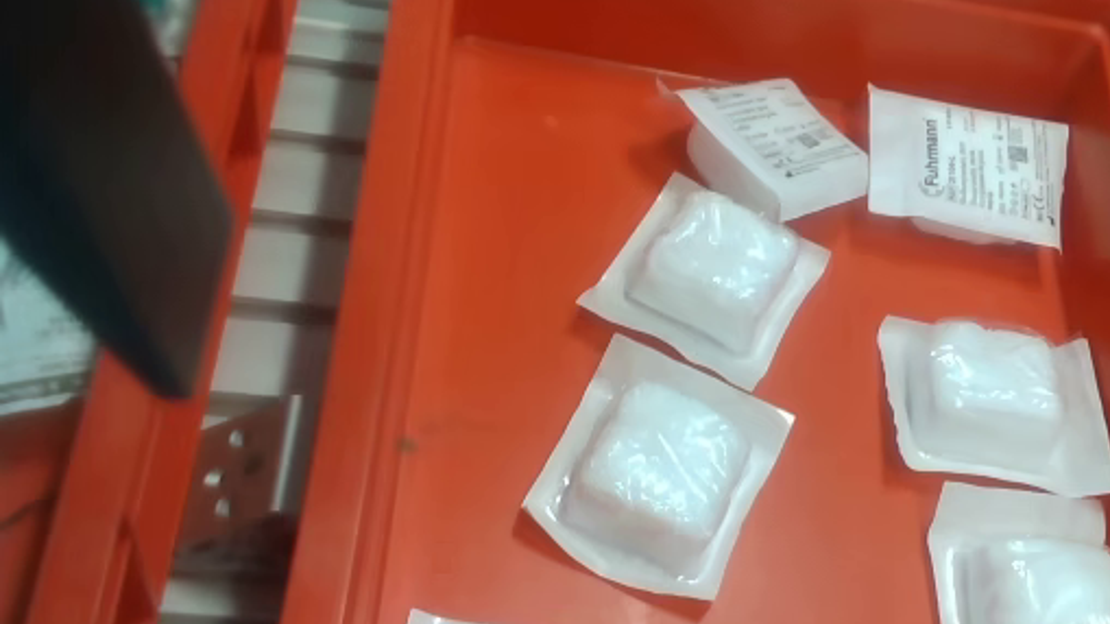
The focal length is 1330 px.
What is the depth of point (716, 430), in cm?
44.3
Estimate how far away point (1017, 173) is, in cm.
54.7
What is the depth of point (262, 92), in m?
0.487
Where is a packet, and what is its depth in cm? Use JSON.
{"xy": [650, 478], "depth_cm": 42.9}
